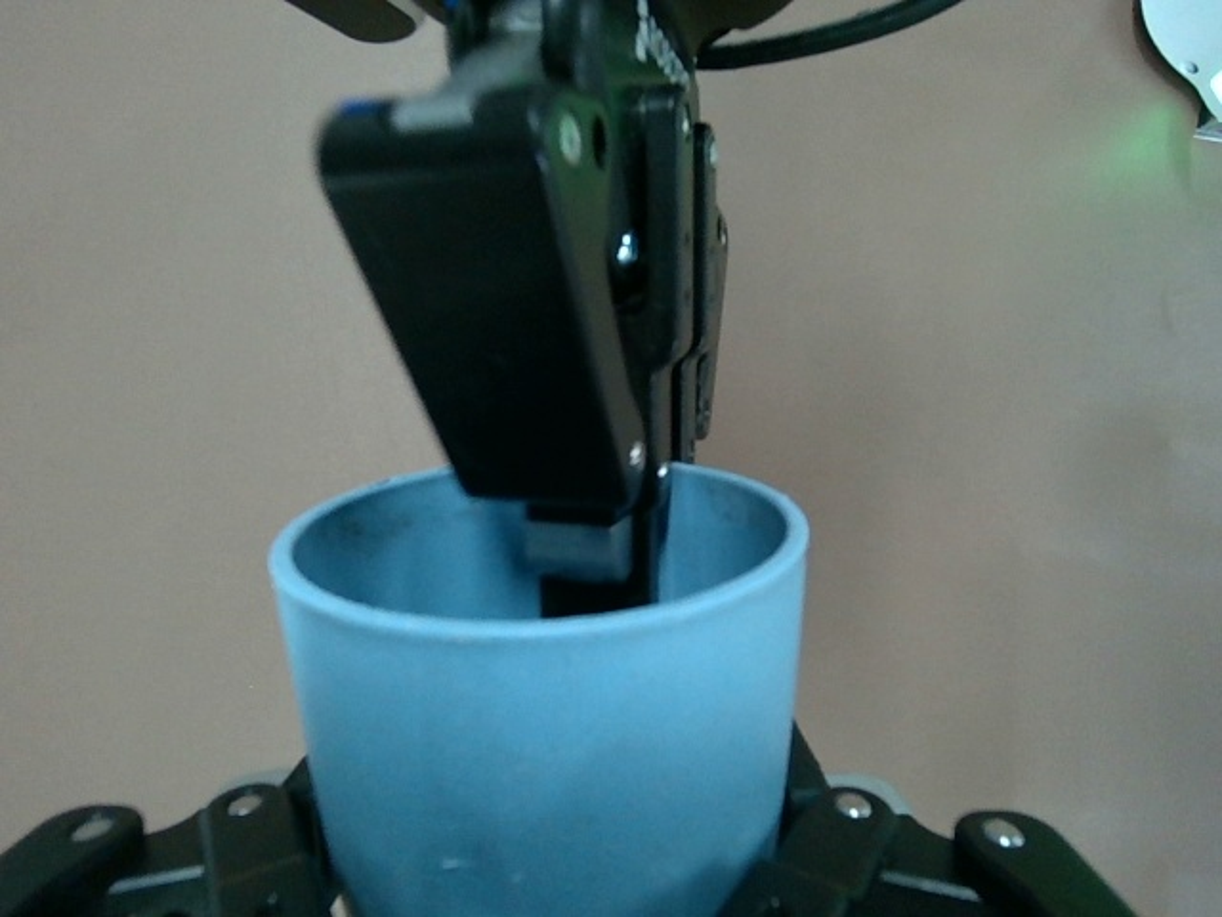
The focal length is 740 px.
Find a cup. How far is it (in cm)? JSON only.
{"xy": [516, 763], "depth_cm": 7.8}
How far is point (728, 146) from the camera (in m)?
0.517
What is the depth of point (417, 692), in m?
0.077
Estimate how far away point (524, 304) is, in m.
0.097
